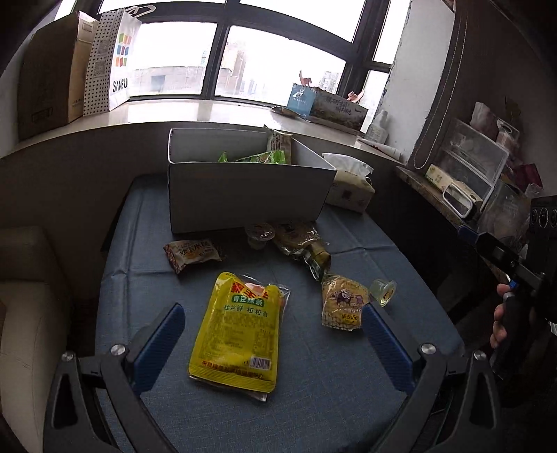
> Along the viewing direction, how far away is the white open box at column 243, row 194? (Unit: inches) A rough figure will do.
13in
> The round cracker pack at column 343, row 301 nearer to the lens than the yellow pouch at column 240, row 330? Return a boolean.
false
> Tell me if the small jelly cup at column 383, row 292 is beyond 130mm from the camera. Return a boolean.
true
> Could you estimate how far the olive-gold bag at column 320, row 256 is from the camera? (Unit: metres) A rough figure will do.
0.31m
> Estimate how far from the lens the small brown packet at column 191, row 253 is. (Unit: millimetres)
273mm
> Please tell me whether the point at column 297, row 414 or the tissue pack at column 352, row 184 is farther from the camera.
the tissue pack at column 352, row 184
